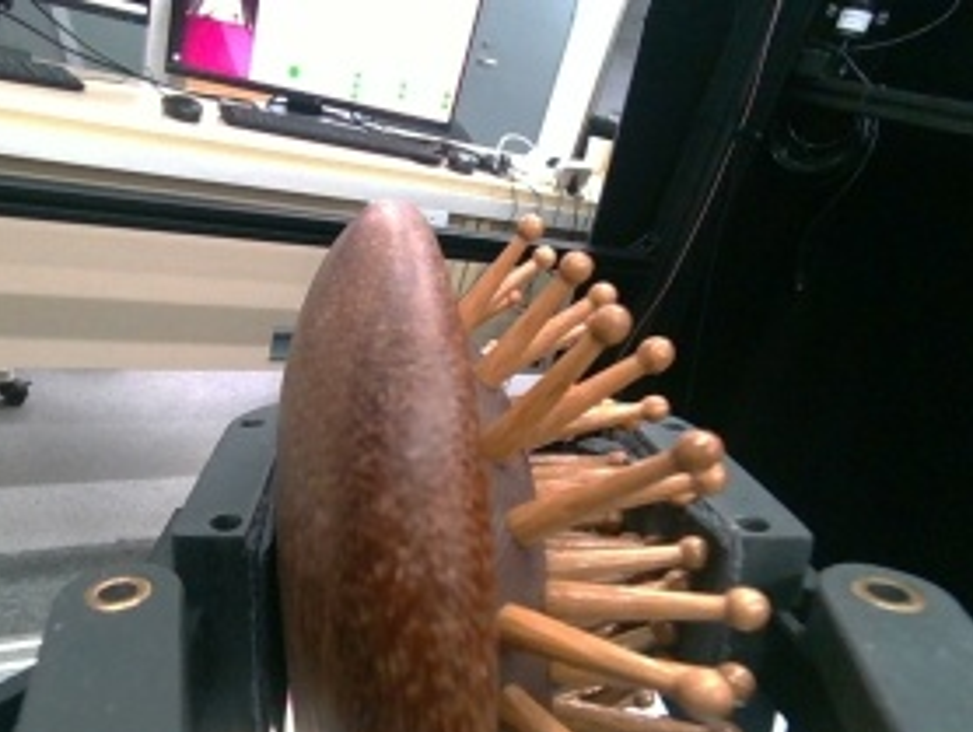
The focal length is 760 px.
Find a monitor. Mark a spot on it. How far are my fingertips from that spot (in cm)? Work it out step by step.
Where the fingertips would meet: pixel (444, 470), depth ≈ 11.4 cm
Monitor: pixel (365, 57), depth ≈ 155.5 cm
Forward = object depth - fingertip depth = 155.5 - 11.4 = 144.1 cm
Right of the fingertips ≈ -3.9 cm
Down from the fingertips ≈ -75.2 cm
Straight-line distance = sqrt(forward^2 + right^2 + down^2) = sqrt(144.1^2 + (-3.9)^2 + (-75.2)^2) = 162.6 cm
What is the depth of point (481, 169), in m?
1.571
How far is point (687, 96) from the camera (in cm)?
119.9
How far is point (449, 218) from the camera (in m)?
1.450
